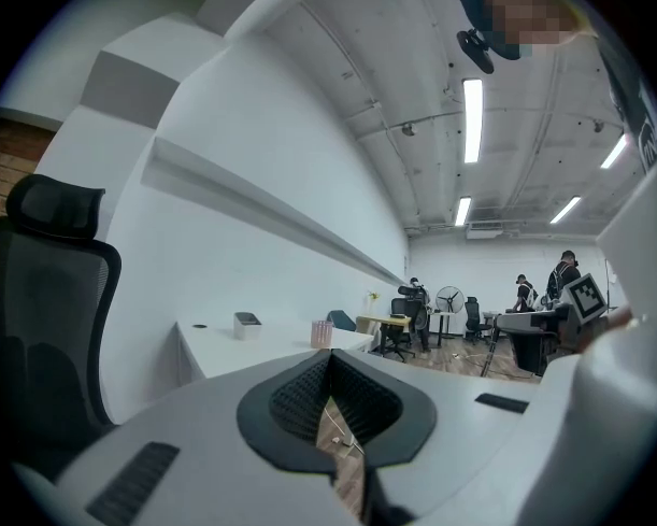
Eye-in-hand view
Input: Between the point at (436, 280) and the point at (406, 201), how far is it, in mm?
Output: 2682 mm
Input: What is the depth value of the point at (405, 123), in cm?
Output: 159.1 cm
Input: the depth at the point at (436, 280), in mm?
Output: 4518 mm
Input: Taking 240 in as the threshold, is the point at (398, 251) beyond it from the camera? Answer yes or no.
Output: No
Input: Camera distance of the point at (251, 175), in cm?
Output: 75.4 cm
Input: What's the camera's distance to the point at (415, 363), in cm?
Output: 217.5 cm
